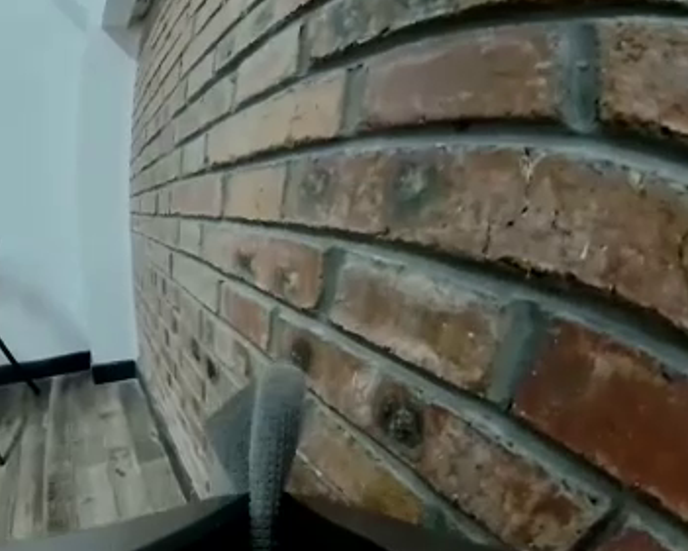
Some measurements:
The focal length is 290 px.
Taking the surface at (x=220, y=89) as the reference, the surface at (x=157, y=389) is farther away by 40.4 centimetres.
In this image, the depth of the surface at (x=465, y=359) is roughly 13.5 centimetres.
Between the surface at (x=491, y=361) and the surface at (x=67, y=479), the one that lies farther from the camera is the surface at (x=67, y=479).
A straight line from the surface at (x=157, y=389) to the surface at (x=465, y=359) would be 90.3 centimetres long.
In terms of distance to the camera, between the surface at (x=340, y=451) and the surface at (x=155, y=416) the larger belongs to the surface at (x=155, y=416).
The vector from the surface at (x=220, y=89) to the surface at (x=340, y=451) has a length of 40.3 centimetres.
